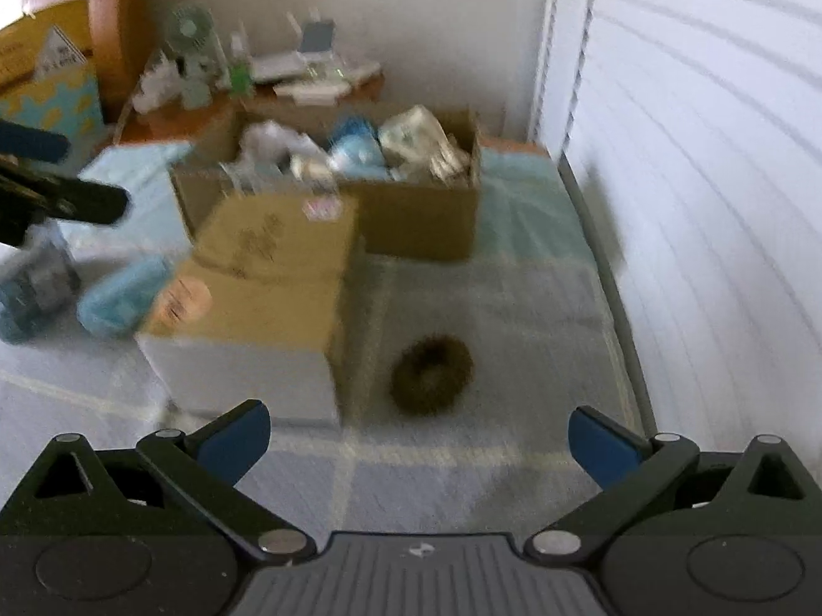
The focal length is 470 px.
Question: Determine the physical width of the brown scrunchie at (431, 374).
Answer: 1.9 inches

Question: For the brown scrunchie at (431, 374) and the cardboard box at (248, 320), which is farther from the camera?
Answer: the brown scrunchie

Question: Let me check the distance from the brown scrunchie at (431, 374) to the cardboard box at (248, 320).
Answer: 4.0 inches

